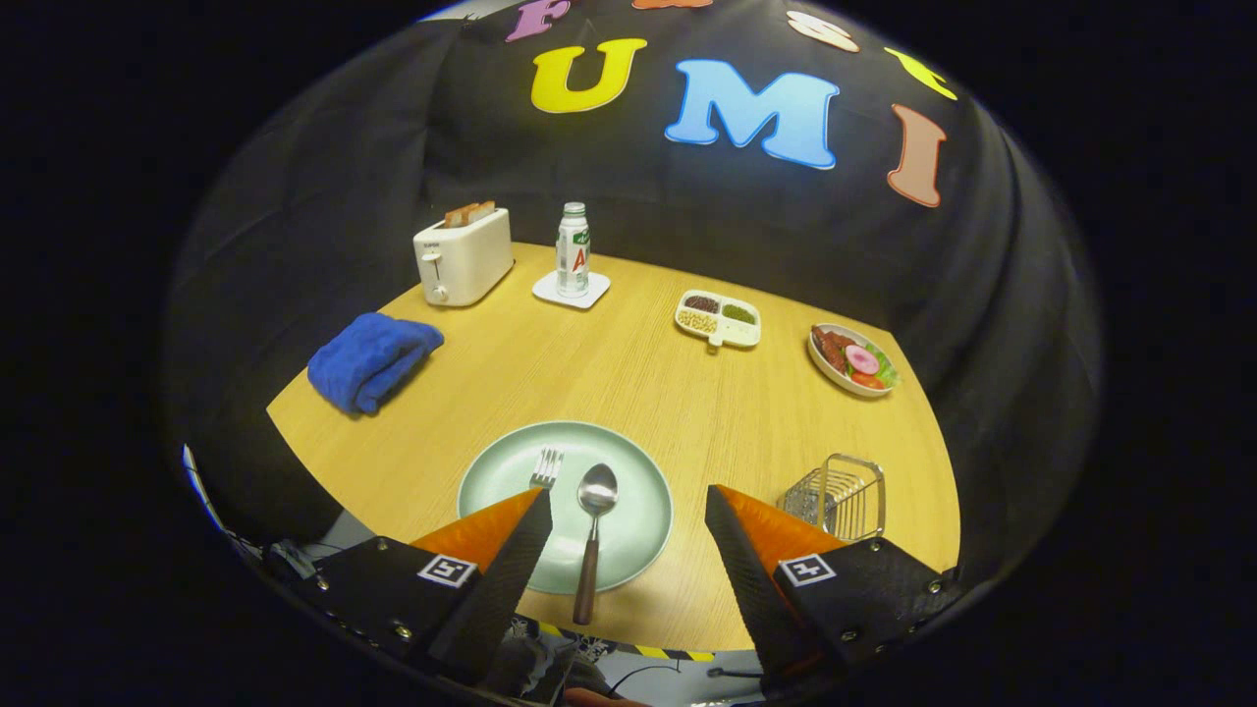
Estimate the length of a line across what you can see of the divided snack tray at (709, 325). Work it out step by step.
Physical size ≈ 15.7 cm
Edge pixels: (675, 309), (760, 332)
Apparent size = √((760 − 675)² + (332 − 309)²) = 88 px
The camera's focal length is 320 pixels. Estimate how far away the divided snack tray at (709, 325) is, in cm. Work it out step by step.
Distance from the camera = focal length × physical size ÷ apparent size = 320 × 15.7 ÷ 88 = 57.1 cm
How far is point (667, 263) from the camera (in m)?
0.728
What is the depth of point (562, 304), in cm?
56.9
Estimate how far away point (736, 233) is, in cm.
61.6
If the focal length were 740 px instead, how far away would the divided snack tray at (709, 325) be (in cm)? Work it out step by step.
Distance from the camera = focal length × physical size ÷ apparent size = 740 × 15.7 ÷ 88 = 132.0 cm
